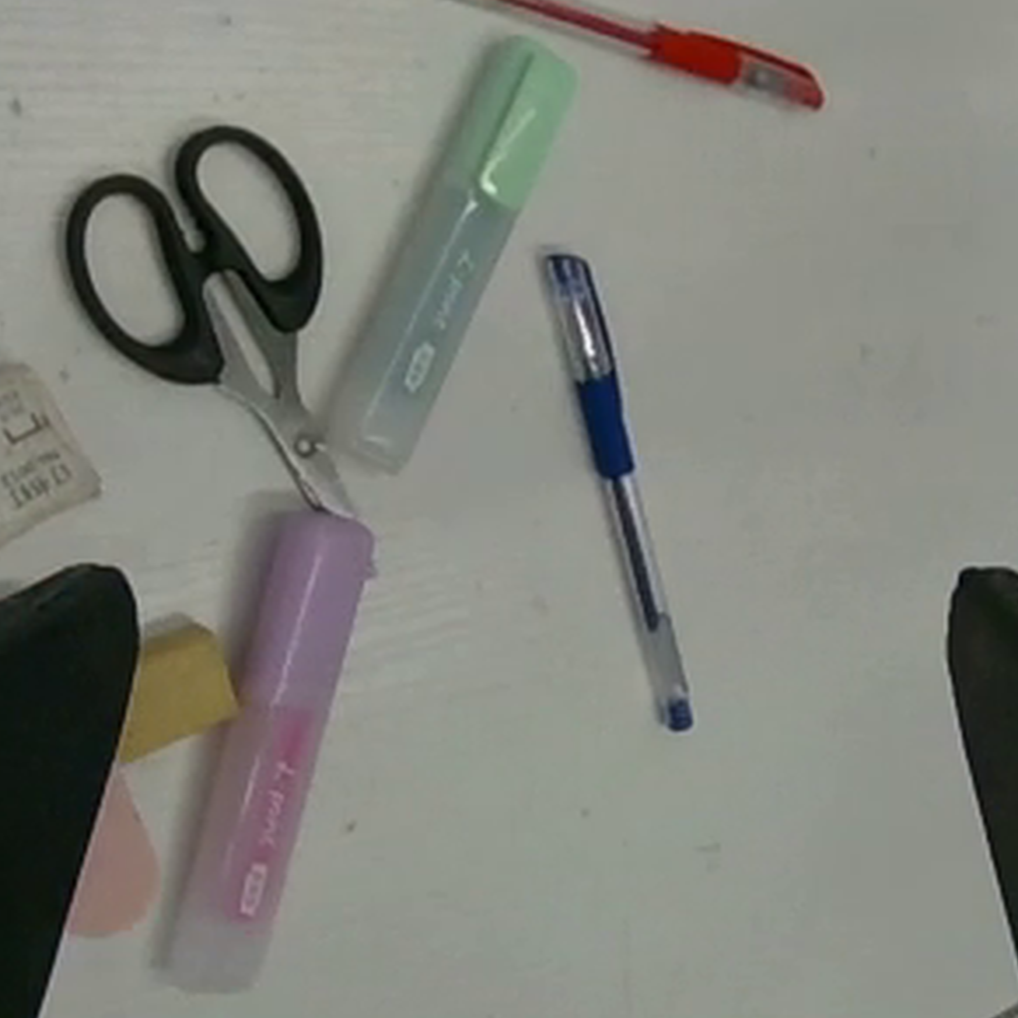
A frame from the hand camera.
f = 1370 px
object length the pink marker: 119 millimeters.
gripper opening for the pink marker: 21 millimeters.
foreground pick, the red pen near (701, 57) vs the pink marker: The pink marker.
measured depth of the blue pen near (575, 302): 373 millimeters.
